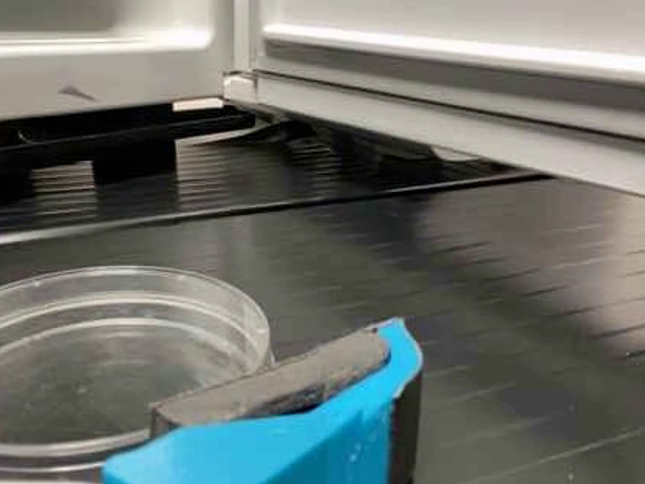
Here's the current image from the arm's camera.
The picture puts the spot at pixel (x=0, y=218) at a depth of 32.5 cm.
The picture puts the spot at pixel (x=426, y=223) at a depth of 33.6 cm.
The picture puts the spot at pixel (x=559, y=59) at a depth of 25.7 cm.
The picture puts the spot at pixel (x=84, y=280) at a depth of 21.8 cm.
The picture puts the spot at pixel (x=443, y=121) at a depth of 31.5 cm.
